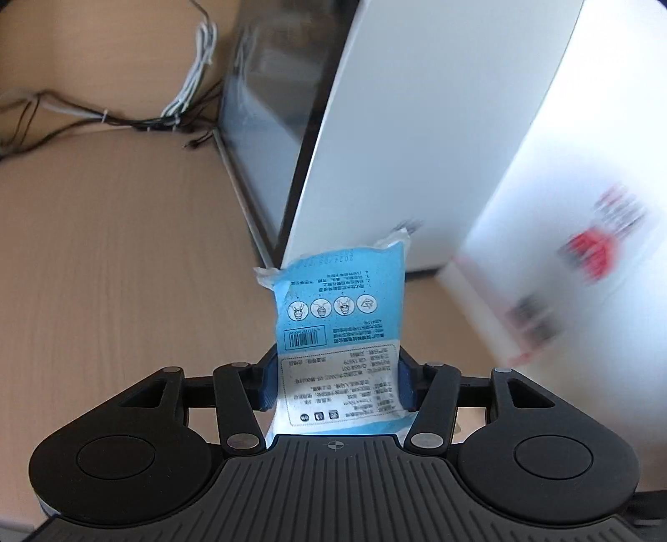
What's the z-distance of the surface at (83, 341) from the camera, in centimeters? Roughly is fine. 16
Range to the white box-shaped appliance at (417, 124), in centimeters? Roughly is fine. 16
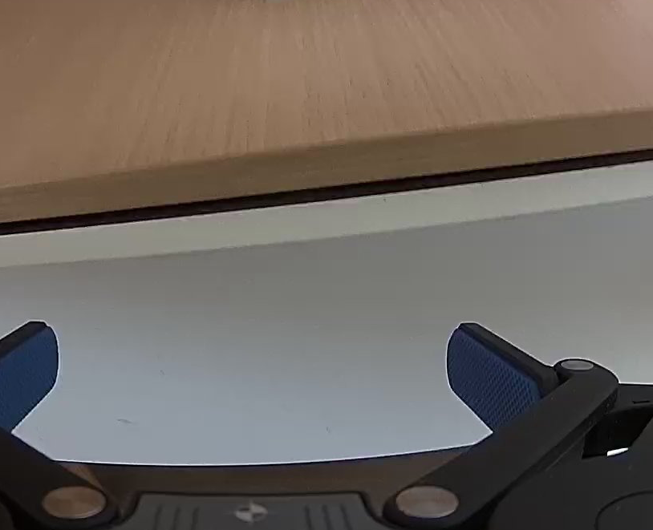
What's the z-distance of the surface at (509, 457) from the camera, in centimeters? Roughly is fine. 7
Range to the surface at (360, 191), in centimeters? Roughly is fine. 19
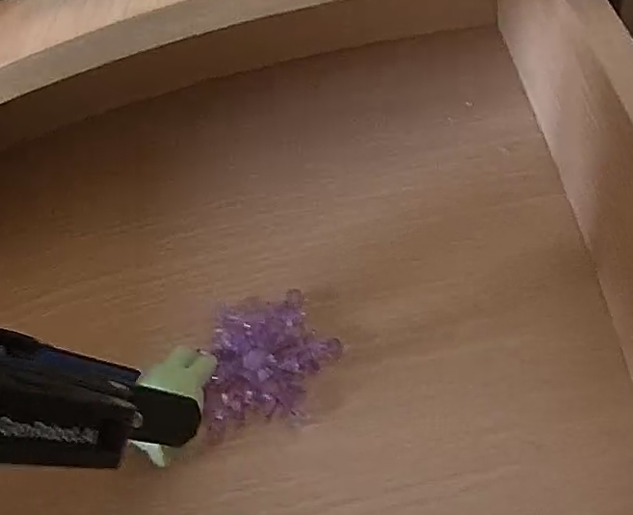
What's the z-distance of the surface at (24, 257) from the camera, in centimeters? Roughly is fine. 32
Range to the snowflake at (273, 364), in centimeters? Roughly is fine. 24
